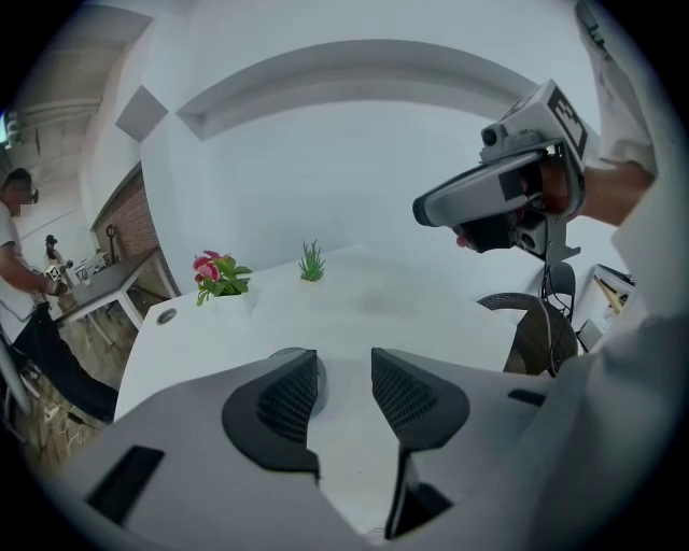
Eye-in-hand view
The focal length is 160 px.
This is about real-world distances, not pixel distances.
From pixel (310,126) to pixel (453,155) it is fifty-five centimetres.
The range from the camera to pixel (326,177) is fifty-eight centimetres.
Of pixel (376,160) and pixel (238,212), the more distant from the viewpoint is pixel (238,212).
